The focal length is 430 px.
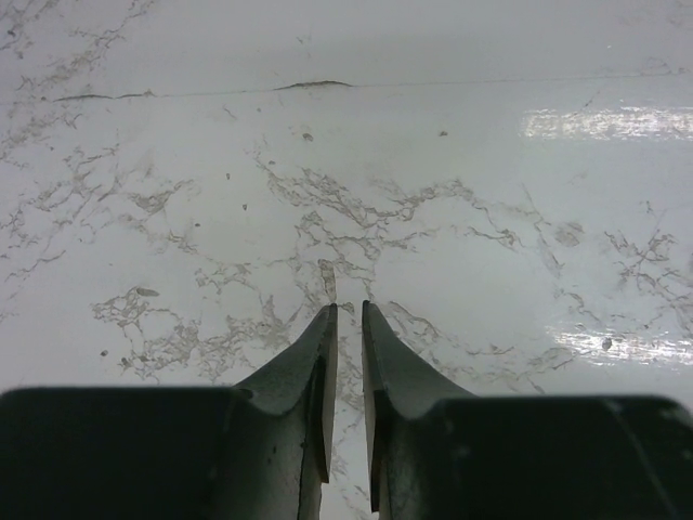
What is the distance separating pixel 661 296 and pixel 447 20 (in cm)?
18.0

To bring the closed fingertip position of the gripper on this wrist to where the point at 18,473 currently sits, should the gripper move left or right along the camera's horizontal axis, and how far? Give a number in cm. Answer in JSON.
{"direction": "left", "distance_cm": 2.3}

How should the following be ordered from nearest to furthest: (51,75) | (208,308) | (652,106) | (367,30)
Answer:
(652,106) → (367,30) → (208,308) → (51,75)

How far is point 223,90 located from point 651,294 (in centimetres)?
26.9

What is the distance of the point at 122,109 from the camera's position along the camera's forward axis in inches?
11.43

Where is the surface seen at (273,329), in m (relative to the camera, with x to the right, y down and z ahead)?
(-0.051, 0.043, 0.270)

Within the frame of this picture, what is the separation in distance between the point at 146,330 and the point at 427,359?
0.196 metres

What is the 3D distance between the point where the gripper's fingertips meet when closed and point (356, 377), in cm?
11.9

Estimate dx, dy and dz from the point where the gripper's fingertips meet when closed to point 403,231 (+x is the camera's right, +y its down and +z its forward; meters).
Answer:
(0.030, -0.036, 0.093)

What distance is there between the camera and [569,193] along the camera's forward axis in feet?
0.710

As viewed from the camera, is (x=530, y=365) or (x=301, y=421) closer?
(x=301, y=421)

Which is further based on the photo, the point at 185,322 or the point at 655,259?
the point at 185,322

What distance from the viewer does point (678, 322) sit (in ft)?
0.679

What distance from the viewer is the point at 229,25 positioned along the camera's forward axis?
0.263 meters

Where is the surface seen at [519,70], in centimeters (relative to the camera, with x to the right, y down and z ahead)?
(8.6, -9.9, 21.9)

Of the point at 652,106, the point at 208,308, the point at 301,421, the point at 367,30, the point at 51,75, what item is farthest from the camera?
the point at 51,75

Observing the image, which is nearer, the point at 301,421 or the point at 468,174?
the point at 301,421

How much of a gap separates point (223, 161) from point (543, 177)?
19.0 cm

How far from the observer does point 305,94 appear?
0.828 ft

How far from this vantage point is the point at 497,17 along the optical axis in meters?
0.220

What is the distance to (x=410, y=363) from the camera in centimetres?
9.5

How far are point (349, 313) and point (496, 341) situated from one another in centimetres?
8.5

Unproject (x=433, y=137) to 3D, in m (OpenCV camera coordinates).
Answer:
(0.044, -0.069, 0.233)

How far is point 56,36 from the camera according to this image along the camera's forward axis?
302 millimetres

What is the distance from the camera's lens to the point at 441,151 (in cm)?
23.3

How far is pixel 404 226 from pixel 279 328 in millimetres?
101

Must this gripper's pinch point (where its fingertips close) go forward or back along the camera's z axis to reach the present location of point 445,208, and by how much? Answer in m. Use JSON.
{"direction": "forward", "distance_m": 0.085}
